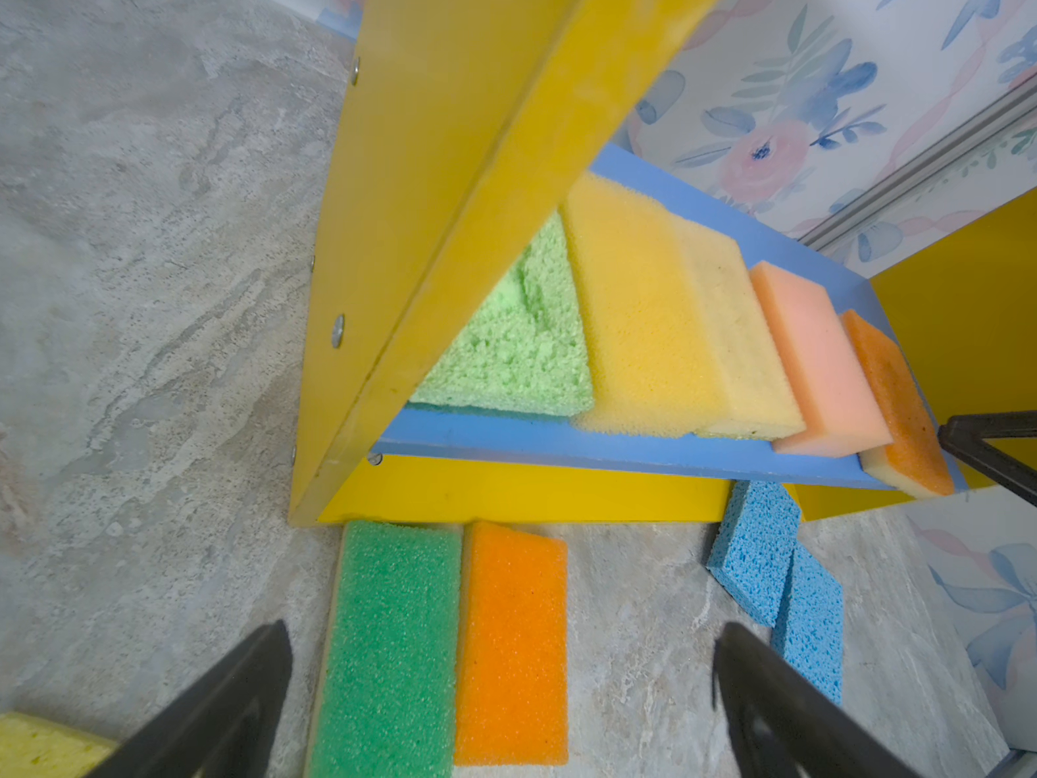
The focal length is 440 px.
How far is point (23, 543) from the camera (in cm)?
19.1
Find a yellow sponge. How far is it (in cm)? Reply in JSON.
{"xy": [26, 746], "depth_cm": 16.1}
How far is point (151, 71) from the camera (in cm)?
30.5
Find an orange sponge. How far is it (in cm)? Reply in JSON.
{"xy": [513, 615], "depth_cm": 26.5}
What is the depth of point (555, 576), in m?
0.289
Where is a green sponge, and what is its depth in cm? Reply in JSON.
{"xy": [381, 721], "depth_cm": 21.4}
